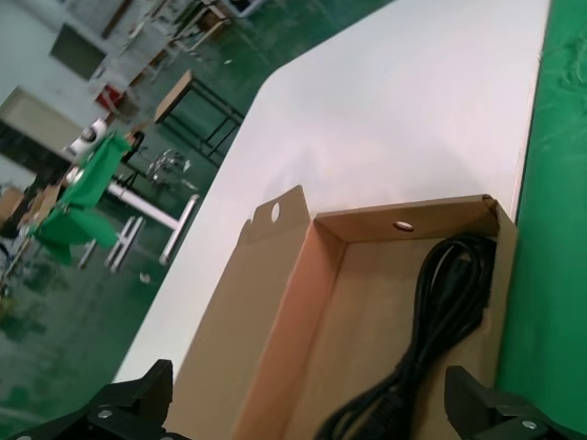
Q1. Determine the additional camera distance of the spot at pixel <434, 60> over the spot at pixel <546, 121>.
A1. 14.7 cm.

Q2. which of the spot at pixel <332, 110> and the spot at pixel <31, 347> does the camera see from farther away
A2. The spot at pixel <31, 347>.

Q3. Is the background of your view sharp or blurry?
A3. Somewhat blurry

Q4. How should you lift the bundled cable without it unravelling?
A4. Grip the whole bundle around its middle.

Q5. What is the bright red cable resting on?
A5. The cable is black, not red.

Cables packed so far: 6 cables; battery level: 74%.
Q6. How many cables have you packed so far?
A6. You have packed 6 cables so far.

Q7. Find the distance between the box wall near <300, 330> and the camera.
A7. 39.1 cm.

Q8. which is deeper the spot at pixel <200, 182> or the spot at pixel <59, 47>
A8. The spot at pixel <59, 47>.

